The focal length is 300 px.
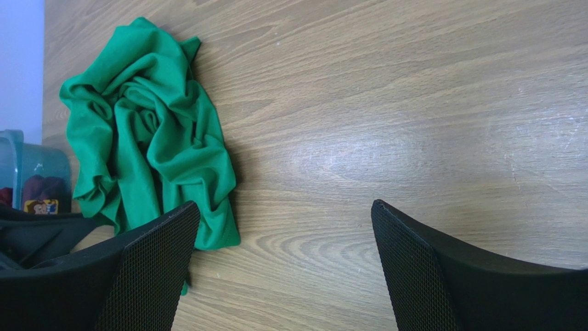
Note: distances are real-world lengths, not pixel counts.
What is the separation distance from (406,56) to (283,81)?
0.11 meters

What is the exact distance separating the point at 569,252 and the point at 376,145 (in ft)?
0.41

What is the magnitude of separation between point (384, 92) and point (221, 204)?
0.569 feet

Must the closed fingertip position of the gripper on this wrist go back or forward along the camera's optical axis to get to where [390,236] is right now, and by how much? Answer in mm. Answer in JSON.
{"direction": "back", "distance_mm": 29}

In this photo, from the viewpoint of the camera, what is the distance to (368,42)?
23.2cm

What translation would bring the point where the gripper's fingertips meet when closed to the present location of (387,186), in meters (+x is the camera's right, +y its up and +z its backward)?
(0.073, 0.006, -0.071)

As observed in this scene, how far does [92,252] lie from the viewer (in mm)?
85

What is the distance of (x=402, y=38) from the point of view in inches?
8.56

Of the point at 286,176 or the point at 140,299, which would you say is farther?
the point at 286,176

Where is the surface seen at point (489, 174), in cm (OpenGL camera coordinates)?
(12.1, -0.5, -18.5)

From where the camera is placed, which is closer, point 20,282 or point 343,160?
point 20,282

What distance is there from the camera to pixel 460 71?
19.5 centimetres

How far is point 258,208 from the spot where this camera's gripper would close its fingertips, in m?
0.15

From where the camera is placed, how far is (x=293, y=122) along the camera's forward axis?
0.892ft

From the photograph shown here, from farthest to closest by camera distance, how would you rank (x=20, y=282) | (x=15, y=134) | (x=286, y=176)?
(x=15, y=134)
(x=286, y=176)
(x=20, y=282)

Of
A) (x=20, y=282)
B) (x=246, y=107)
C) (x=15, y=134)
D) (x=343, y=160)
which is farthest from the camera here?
(x=15, y=134)

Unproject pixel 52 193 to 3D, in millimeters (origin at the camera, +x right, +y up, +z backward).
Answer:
(-438, -48, -537)

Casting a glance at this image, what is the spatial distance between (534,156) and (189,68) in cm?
33.3

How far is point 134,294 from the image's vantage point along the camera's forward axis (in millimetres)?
90

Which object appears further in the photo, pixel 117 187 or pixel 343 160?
pixel 117 187

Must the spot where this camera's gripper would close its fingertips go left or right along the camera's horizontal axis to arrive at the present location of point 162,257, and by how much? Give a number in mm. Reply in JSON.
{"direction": "left", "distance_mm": 43}

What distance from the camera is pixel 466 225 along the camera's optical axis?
0.19 metres

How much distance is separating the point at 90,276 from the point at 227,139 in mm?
256

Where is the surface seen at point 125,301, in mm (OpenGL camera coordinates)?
(-49, -39, -85)

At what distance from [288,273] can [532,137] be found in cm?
20.7

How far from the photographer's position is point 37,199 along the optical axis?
0.51 m

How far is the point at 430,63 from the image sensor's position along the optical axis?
206 millimetres
